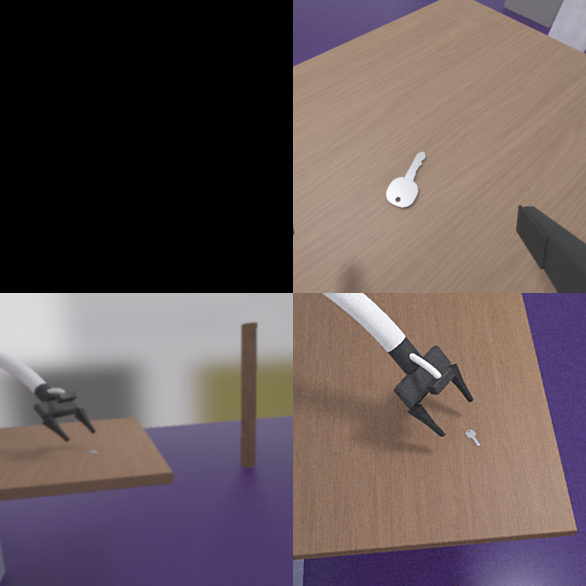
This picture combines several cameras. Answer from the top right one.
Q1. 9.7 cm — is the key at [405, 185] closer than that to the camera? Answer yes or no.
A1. No

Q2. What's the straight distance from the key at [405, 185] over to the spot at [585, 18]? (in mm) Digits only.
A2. 1404

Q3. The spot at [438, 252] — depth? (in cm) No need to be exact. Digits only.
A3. 15

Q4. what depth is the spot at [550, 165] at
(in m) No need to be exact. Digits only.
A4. 0.19

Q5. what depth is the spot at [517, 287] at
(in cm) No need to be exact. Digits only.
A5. 14

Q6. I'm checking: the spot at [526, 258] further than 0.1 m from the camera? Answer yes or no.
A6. Yes

